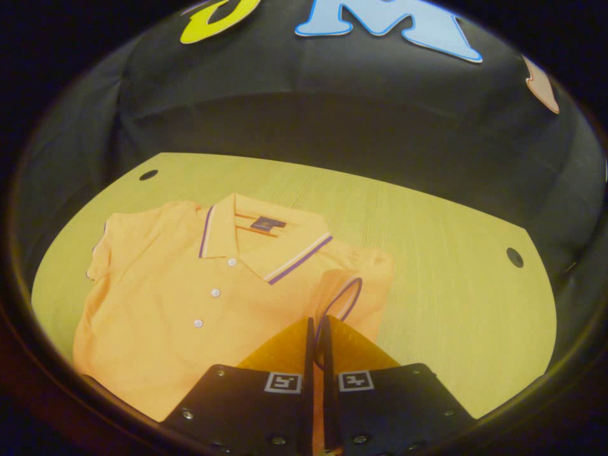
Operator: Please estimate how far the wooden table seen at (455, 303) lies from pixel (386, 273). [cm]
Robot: around 9.9 cm
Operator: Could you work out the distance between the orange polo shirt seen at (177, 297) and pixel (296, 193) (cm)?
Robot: around 23.8 cm
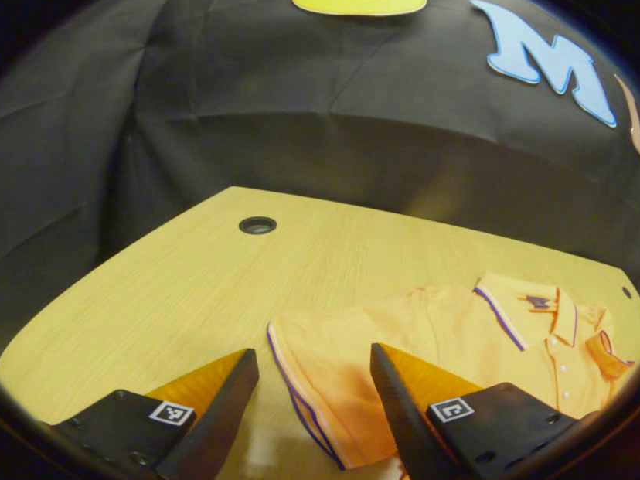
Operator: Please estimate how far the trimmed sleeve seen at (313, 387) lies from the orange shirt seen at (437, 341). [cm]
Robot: around 11.9 cm
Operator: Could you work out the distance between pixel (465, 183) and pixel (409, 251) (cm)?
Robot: around 21.6 cm
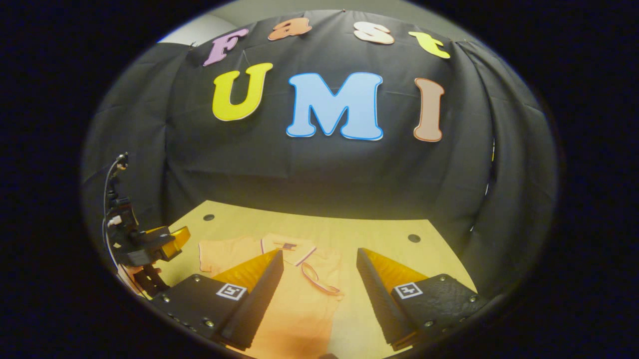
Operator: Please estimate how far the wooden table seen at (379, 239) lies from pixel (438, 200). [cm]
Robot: around 34.6 cm
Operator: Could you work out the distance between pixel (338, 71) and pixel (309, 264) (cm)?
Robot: around 74.9 cm
